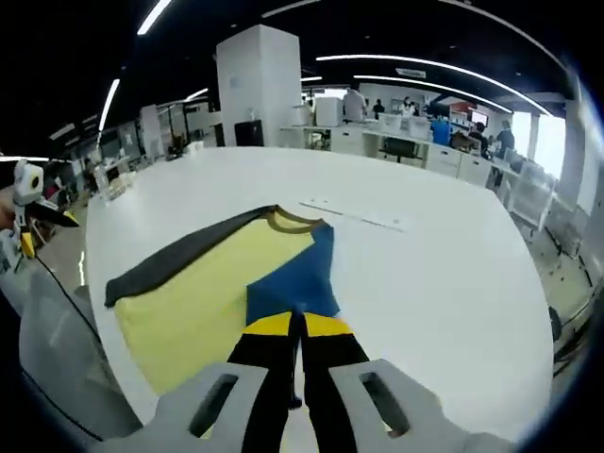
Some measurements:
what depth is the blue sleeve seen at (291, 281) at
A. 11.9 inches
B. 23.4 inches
A
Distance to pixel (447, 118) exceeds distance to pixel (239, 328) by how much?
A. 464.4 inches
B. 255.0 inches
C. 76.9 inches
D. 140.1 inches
D
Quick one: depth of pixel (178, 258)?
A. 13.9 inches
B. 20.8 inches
A
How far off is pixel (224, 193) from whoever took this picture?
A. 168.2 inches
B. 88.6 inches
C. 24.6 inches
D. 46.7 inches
C
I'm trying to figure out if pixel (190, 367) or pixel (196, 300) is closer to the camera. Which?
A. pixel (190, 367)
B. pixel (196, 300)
A
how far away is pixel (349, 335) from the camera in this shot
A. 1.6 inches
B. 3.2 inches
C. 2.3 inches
B
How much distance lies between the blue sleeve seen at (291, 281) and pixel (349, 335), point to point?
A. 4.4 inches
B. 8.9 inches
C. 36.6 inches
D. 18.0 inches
B
